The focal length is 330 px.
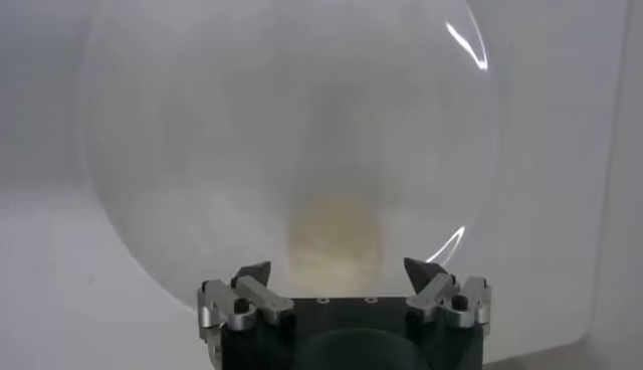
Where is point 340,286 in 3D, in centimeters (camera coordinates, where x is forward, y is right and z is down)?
(29.3, 1.3, 8.5)

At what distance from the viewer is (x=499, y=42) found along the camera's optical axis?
0.31 m

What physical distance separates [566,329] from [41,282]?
0.53 meters

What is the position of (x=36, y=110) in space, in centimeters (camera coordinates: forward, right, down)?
(21.4, -18.7, -5.1)

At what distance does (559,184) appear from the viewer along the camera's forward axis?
1.171 feet

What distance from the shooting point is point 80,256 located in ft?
0.76

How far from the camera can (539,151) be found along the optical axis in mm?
342

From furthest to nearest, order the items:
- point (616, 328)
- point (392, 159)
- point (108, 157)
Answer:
1. point (616, 328)
2. point (392, 159)
3. point (108, 157)

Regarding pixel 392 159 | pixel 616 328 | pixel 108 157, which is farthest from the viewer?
pixel 616 328

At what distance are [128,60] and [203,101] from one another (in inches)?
2.06

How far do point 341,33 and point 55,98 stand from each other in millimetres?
203

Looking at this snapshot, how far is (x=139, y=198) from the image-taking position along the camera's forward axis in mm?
234

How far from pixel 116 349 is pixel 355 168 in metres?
0.23

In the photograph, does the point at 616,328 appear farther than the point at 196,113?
Yes

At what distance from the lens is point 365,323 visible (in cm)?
14.7

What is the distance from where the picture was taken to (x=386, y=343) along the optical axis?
0.13 meters

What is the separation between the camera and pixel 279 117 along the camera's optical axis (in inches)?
10.06

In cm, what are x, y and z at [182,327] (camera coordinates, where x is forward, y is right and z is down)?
(25.9, -11.2, 10.8)

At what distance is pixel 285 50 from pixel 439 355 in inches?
8.62

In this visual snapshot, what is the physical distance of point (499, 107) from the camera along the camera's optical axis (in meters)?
0.32

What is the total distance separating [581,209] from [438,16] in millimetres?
276

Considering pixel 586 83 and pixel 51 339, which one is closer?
pixel 51 339

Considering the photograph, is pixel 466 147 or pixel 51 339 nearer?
pixel 51 339
